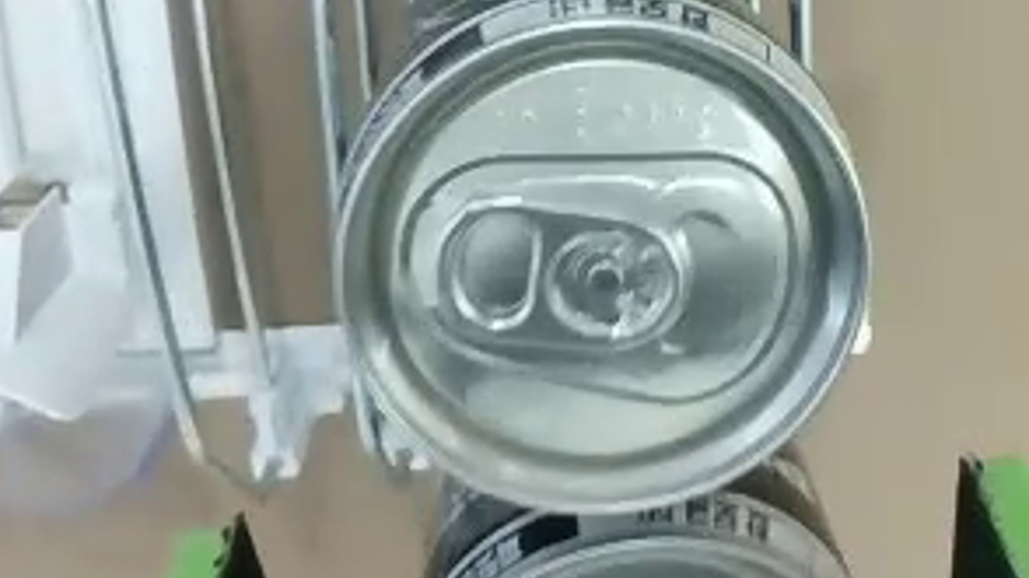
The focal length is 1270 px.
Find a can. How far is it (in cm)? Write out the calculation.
Pixel: (600, 267)
Opposite edges: (341, 206), (862, 206)
Span in pixels = 862 − 341 = 521 px
Real span ≈ 5.2 cm
Depth = focal length × real span / span in pixels = 1270 × 5.2 / 521 = 12.7 cm
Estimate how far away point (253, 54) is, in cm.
26.7
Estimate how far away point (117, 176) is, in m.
0.270
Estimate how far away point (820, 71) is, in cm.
27.5
